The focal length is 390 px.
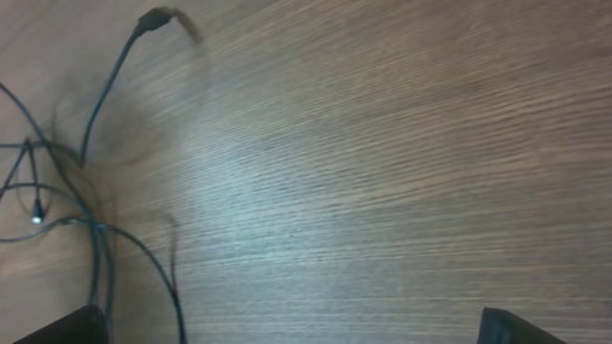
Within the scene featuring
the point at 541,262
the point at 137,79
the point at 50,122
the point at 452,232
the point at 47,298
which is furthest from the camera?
the point at 50,122

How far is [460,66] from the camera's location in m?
0.209

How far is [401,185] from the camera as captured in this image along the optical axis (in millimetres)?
218

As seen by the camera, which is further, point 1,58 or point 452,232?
point 1,58

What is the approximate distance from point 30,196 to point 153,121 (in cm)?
20.4

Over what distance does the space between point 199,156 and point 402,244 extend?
0.540 feet

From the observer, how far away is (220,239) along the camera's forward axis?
27.7 cm

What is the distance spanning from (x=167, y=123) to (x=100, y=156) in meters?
0.091

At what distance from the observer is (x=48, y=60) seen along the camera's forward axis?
1.385ft

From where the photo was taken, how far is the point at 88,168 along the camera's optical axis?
36.6cm

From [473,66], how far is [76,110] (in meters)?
0.364

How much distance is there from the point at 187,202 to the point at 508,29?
0.235m

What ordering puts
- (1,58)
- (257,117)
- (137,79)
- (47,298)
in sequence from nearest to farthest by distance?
1. (257,117)
2. (137,79)
3. (47,298)
4. (1,58)

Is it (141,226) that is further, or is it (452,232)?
(141,226)

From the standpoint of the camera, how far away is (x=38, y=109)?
0.424 metres

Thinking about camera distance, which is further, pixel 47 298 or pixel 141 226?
pixel 47 298

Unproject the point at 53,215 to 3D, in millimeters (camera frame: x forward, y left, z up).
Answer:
(388, 256, -44)

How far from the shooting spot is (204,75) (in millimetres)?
301

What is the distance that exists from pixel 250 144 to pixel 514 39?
0.168 metres

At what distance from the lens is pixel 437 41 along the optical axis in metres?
0.216

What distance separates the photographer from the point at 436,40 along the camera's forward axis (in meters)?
0.217

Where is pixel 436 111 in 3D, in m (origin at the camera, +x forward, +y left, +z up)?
(0.213, -0.070, 0.032)

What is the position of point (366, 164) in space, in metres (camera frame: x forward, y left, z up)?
(0.229, -0.035, 0.004)
